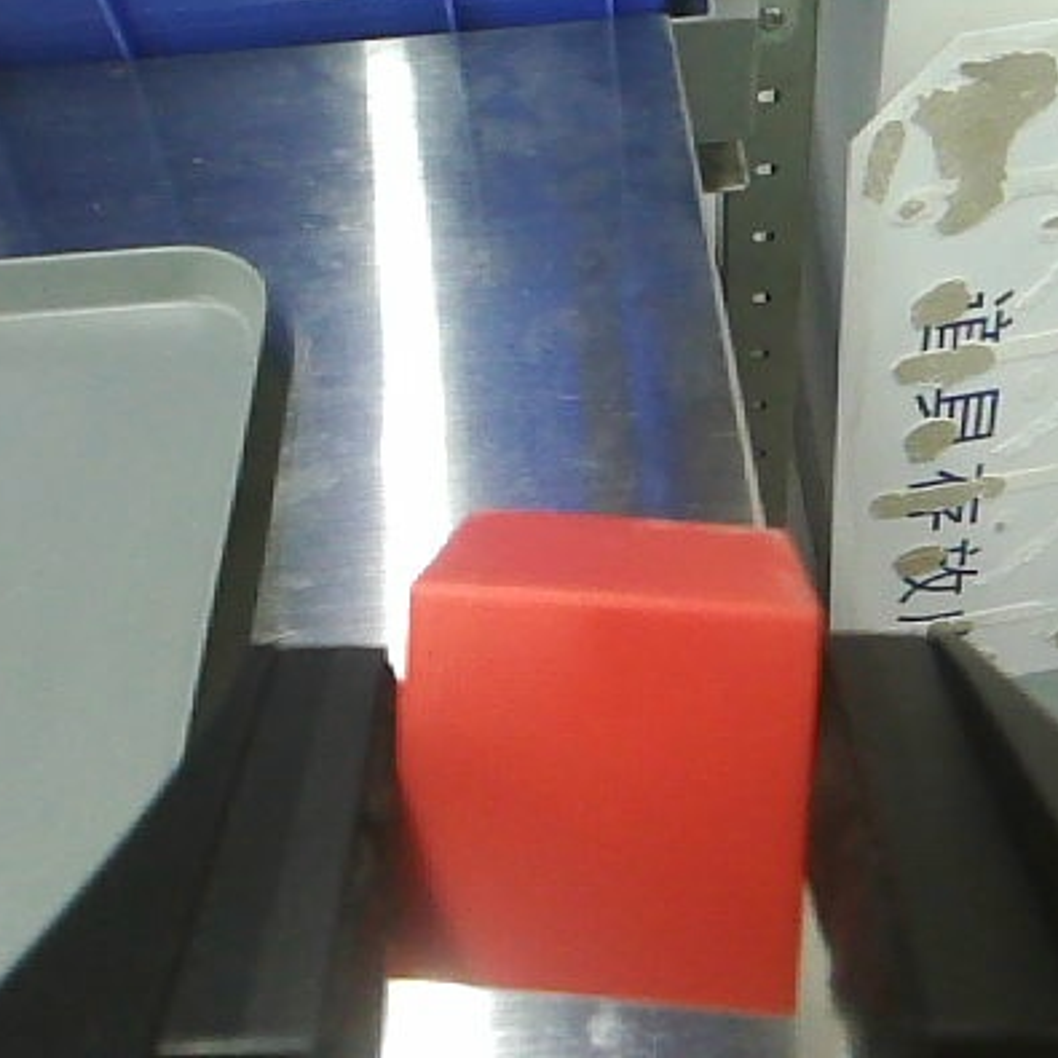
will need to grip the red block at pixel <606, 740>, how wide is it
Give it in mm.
31

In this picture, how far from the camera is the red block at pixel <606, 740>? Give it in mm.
101

